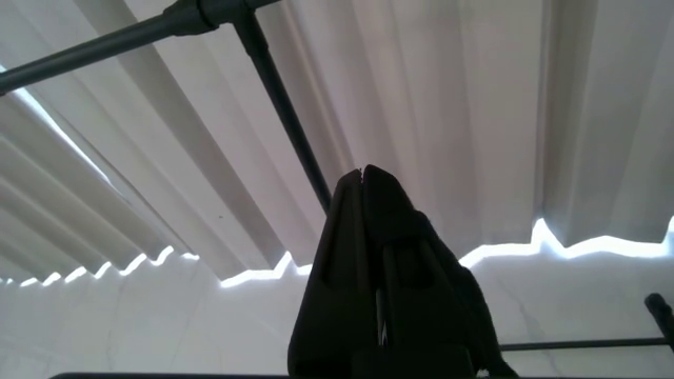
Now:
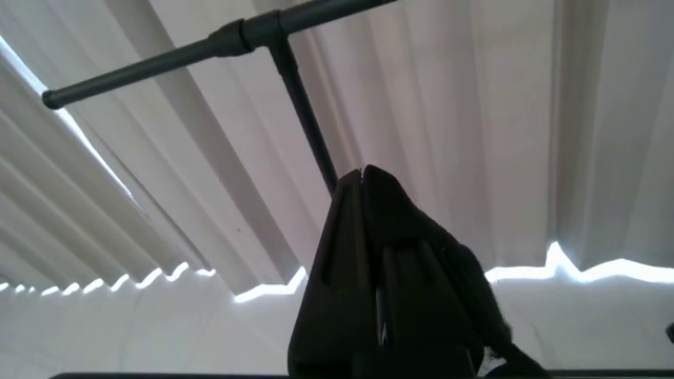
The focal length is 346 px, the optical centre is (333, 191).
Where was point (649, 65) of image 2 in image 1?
[641, 37]
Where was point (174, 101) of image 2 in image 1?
[144, 82]
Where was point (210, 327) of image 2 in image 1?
[197, 313]
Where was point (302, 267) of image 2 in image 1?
[288, 252]
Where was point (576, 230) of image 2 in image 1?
[562, 206]
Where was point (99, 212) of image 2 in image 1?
[74, 200]
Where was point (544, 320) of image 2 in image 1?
[530, 296]
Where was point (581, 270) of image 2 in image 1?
[566, 246]
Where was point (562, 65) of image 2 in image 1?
[552, 38]
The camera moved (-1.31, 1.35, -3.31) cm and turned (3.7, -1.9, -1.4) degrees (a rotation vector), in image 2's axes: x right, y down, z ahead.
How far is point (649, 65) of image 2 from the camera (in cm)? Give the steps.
In image 1: (641, 37)
Lens distortion: small
Corrected for the turn = (641, 37) rotated by (-3.7, 1.9, 1.4) degrees = (657, 66)
Parallax in x = 657 - 649 = 8 px, too small to triangulate
Depth ≈ 74.1 cm
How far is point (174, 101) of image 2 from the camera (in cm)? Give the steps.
In image 1: (144, 82)
Lens distortion: small
Corrected for the turn = (144, 82) rotated by (-3.7, 1.9, 1.4) degrees = (164, 103)
Parallax in x = 164 - 174 = -10 px
Pixels from centre = 164 - 333 = -169 px
Depth = (focal length * move right - pixels from centre * move ahead) / parallax = (346 * (-1.31) - (-169) * (-3.31)) / (-10) = (-453.26 - 559.39) / (-10) = -1012.65 / (-10) = 101.3 cm
